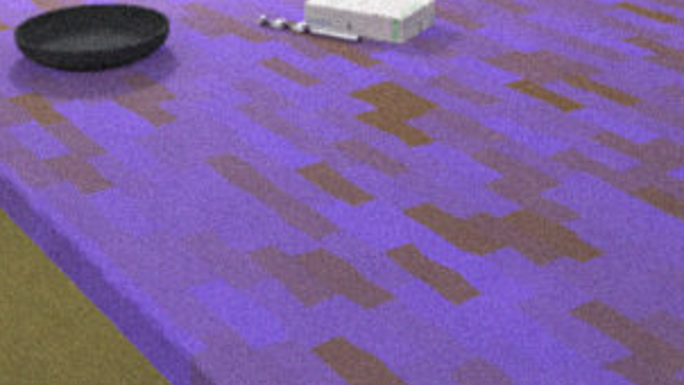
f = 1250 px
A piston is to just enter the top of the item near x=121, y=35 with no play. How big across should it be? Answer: 0.118 metres
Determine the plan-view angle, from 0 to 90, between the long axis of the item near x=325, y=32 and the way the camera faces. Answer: 58 degrees
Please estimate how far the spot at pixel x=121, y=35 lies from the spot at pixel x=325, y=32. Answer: 0.170 metres
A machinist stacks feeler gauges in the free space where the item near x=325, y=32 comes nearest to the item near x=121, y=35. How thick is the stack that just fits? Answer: 0.083 metres
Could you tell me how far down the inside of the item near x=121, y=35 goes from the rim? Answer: 0.019 metres
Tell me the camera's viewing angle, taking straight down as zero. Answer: 64 degrees
